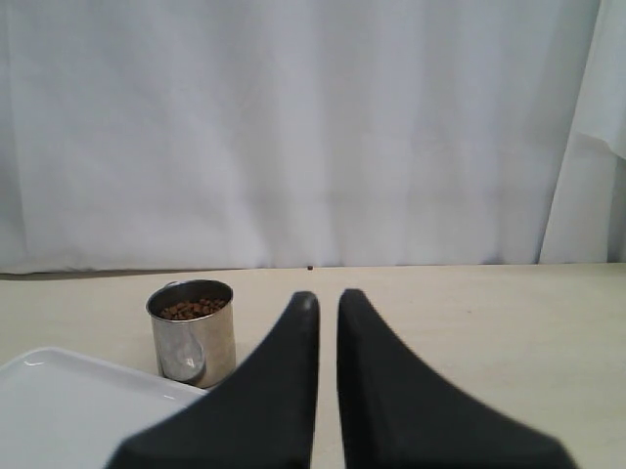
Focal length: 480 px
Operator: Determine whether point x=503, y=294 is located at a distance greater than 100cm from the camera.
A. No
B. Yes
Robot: A. No
